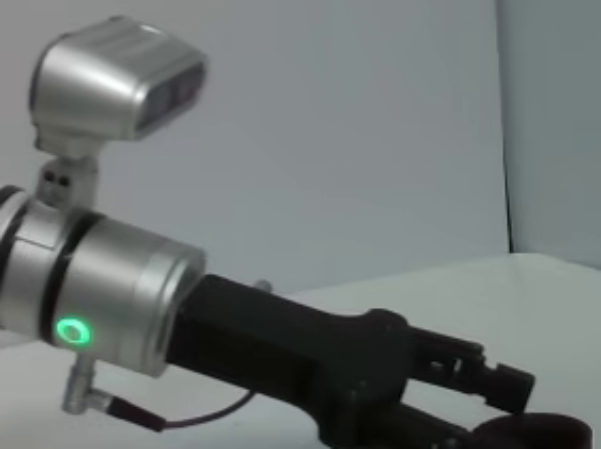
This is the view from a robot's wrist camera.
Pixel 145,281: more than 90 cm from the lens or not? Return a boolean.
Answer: False
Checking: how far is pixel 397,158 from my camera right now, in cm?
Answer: 96.0
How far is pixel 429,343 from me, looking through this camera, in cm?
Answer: 57.6
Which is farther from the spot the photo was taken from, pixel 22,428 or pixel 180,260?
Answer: pixel 22,428
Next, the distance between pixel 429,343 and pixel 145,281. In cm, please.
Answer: 13.3
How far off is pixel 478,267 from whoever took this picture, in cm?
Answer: 97.5
